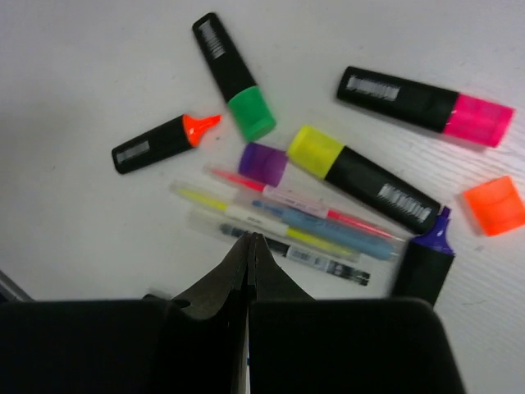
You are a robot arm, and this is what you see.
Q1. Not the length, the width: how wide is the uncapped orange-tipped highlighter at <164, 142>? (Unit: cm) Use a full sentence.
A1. From the image, the width of the uncapped orange-tipped highlighter at <164, 142> is estimated at 2.6 cm.

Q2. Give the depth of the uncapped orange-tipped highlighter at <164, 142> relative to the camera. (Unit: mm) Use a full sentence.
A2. From where the picture was taken, the uncapped orange-tipped highlighter at <164, 142> is about 249 mm away.

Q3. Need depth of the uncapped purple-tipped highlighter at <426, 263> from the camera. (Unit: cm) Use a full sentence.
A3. Looking through the camera, the uncapped purple-tipped highlighter at <426, 263> is about 19.9 cm away.

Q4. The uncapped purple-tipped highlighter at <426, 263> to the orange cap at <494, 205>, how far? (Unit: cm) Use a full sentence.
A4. Taking depth into account, the uncapped purple-tipped highlighter at <426, 263> and the orange cap at <494, 205> are 5.3 cm apart.

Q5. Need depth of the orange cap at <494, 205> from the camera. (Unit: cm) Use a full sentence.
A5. The camera sees the orange cap at <494, 205> at a depth of 19.4 cm.

